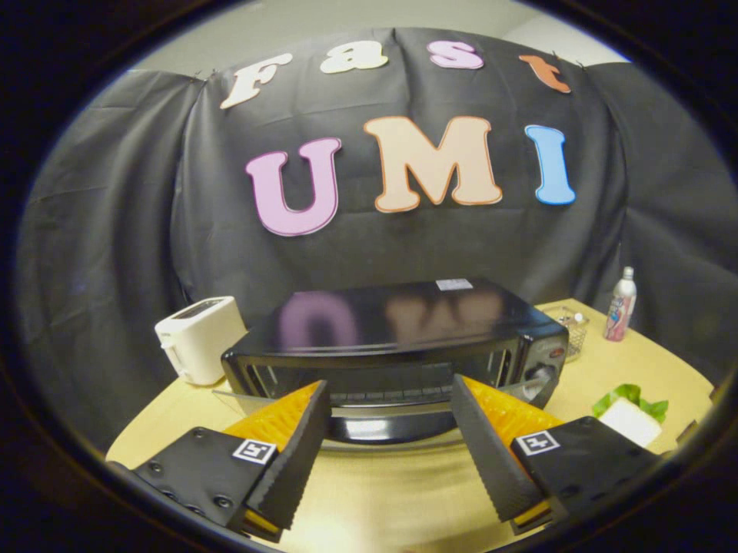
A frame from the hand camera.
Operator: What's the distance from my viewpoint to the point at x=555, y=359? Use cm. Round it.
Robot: From where the picture was taken, the point at x=555, y=359 is about 17 centimeters away.
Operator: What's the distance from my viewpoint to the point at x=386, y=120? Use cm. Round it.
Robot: From where the picture was taken, the point at x=386, y=120 is about 58 centimeters away.
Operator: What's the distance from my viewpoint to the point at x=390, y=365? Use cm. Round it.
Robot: From where the picture was taken, the point at x=390, y=365 is about 18 centimeters away.
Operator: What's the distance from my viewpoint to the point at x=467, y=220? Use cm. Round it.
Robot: From where the picture was taken, the point at x=467, y=220 is about 64 centimeters away.
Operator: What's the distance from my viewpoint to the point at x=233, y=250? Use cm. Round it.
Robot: From where the picture was taken, the point at x=233, y=250 is about 74 centimeters away.
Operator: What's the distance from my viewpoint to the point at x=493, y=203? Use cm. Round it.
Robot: From where the picture was taken, the point at x=493, y=203 is about 62 centimeters away.
